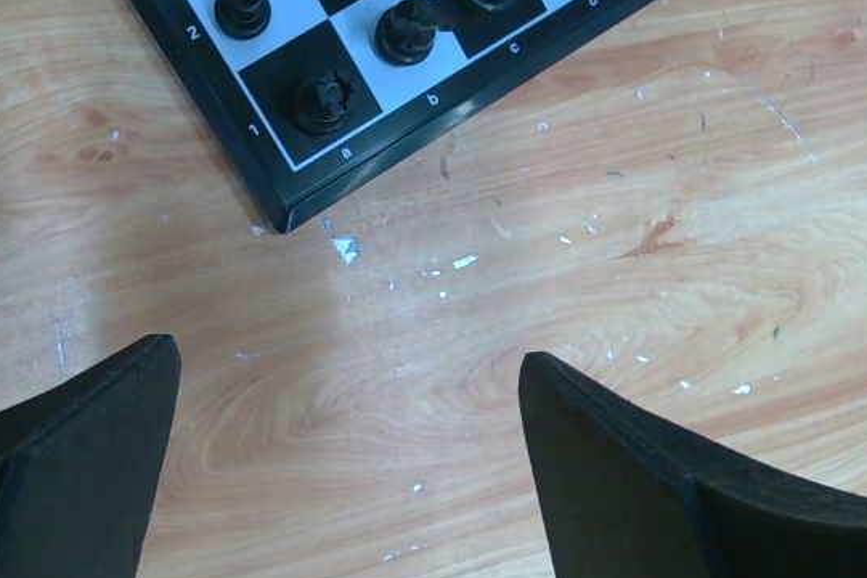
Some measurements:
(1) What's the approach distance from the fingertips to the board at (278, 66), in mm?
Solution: 93 mm
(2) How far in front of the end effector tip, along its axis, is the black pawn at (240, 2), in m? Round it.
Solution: 0.09 m
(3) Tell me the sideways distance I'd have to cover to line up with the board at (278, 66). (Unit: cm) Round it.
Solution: Left by 2 cm
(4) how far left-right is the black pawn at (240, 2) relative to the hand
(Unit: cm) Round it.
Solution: Left by 3 cm
